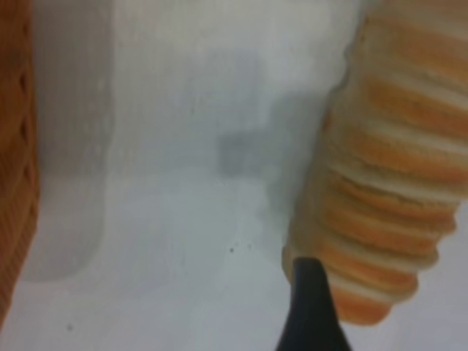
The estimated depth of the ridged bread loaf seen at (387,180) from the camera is 16 cm.
